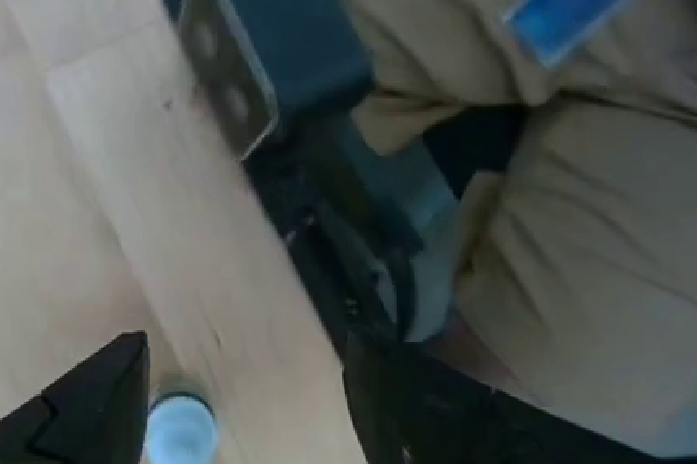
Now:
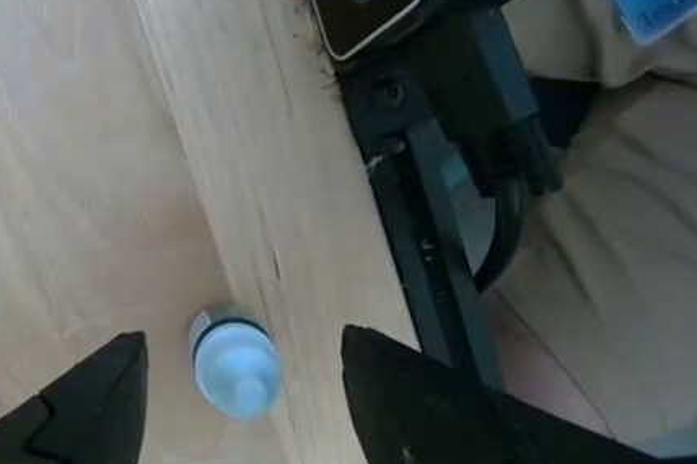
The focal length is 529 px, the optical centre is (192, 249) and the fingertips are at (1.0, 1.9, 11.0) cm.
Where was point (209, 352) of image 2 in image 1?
[152, 426]
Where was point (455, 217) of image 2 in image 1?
[368, 277]
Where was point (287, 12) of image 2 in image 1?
[194, 123]
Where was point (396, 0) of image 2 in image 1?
[261, 122]
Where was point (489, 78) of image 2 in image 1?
[353, 171]
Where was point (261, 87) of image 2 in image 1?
[182, 186]
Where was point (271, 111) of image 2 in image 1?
[193, 206]
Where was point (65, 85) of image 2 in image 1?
[15, 207]
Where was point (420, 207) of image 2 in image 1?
[337, 269]
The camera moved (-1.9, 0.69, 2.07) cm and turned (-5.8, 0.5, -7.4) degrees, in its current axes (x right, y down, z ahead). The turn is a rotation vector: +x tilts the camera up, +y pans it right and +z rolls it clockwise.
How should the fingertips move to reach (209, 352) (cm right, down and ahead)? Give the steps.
Match in image 1: (152, 426)
Lens distortion: small
Without the rotation = (152, 426) rotated by (5.8, -0.5, 7.4) degrees = (130, 362)
Disparity in x = 130 - 209 = -79 px
Pixels from centre = 130 - 192 = -62 px
Depth = (focal length * move right - pixels from centre * move ahead) / disparity = (529 * (-1.9) - (-62) * 2.07) / (-79) = (-1005.1 - (-128.34)) / (-79) = -876.76 / (-79) = 11.1 cm
Right of the camera = (x - centre x) * depth / focal length = (209 - 192) * 11.1 / 529 = 0.4 cm
Down from the camera = (y - centre y) * depth / focal length = (352 - 249) * 11.1 / 529 = 2.2 cm
Offset = (right, down, depth) - fingertips = (0.4, 2.2, 11.1) - (1.0, 1.9, 11.0) = (-0.6, 0.3, 0.1) cm
Would the fingertips close on that exact spot? yes
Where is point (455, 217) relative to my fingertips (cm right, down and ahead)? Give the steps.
Match in image 1: (368, 277)
Lens distortion: small
Without the rotation = (368, 277) rotated by (5.8, -0.5, 7.4) degrees = (361, 246)
Disparity in x = 361 - 455 = -94 px
Pixels from centre = 361 - 192 = 169 px
Depth = (focal length * move right - pixels from centre * move ahead) / disparity = (529 * (-1.9) - 169 * 2.07) / (-94) = (-1005.1 - 349.83) / (-94) = -1354.93 / (-94) = 14.4 cm
Right of the camera = (x - centre x) * depth / focal length = (455 - 192) * 14.4 / 529 = 7.2 cm
Down from the camera = (y - centre y) * depth / focal length = (217 - 249) * 14.4 / 529 = -0.9 cm
Offset = (right, down, depth) - fingertips = (7.2, -0.9, 14.4) - (1.0, 1.9, 11.0) = (6.2, -2.8, 3.4) cm
Would the fingertips close on that exact spot? no
